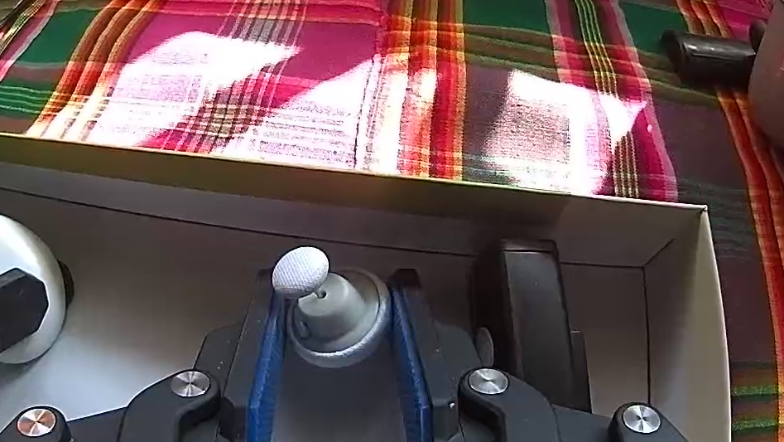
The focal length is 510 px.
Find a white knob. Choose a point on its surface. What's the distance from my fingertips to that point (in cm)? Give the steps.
Where the fingertips would meet: pixel (336, 298), depth ≈ 12.9 cm
White knob: pixel (300, 273), depth ≈ 10.1 cm
Forward = object depth − fingertip depth = 10.1 − 12.9 = -2.8 cm
Right of the fingertips ≈ -0.7 cm
Down from the fingertips ≈ -1.3 cm
Distance = √(forward² + right² + down²) = √((-2.8)² + (-0.7)² + (-1.3)²) = 3.2 cm
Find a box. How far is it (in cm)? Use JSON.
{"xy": [162, 239], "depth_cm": 14.2}
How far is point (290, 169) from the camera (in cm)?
11.3
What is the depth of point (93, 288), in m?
0.135
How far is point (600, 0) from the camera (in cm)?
20.0
